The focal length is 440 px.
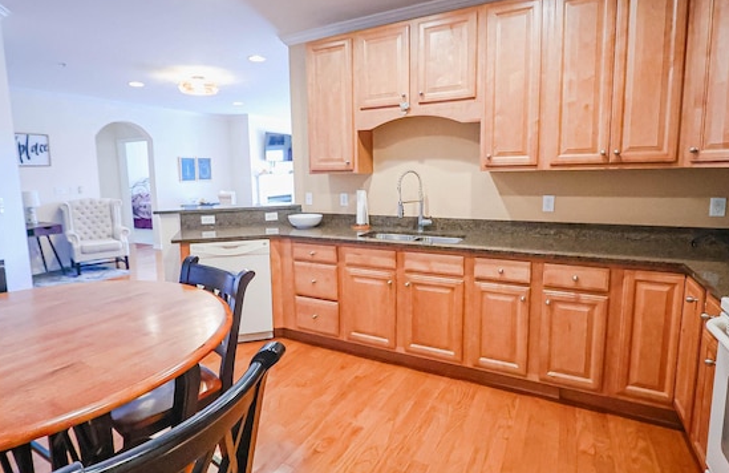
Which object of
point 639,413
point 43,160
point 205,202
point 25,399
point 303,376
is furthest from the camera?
point 205,202

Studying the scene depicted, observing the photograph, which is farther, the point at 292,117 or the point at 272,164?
the point at 272,164

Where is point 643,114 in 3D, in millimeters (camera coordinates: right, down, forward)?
(1498, -654, 2428)

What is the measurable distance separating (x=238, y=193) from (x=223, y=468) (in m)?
8.69

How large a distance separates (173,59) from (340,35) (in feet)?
6.93

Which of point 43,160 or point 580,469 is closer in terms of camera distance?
point 580,469

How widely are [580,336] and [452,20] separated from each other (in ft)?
6.79

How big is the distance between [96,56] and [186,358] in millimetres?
4213

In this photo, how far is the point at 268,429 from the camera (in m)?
2.27

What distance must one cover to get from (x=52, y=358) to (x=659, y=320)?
2578 mm

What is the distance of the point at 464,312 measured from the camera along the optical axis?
2.77 meters

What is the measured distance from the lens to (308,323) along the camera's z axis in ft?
11.1

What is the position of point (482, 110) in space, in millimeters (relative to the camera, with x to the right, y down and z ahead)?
(749, -799, 2821)

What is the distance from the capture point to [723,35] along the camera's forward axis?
219 cm

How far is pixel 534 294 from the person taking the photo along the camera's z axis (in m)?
2.55

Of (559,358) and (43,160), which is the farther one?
(43,160)

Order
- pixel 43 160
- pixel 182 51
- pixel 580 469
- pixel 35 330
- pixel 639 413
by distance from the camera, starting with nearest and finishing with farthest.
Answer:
1. pixel 35 330
2. pixel 580 469
3. pixel 639 413
4. pixel 182 51
5. pixel 43 160

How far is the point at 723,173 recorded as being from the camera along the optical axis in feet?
8.43

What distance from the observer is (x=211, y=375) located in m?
1.76

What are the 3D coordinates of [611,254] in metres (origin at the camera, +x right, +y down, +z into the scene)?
(1.31, 0.10, 2.38)

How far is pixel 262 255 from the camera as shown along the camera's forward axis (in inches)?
134

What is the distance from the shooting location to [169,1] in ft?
9.62

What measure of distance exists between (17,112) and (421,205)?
5628 mm
